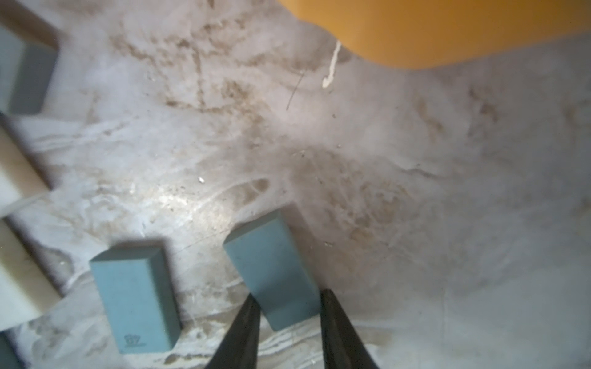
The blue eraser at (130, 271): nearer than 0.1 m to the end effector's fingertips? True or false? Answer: true
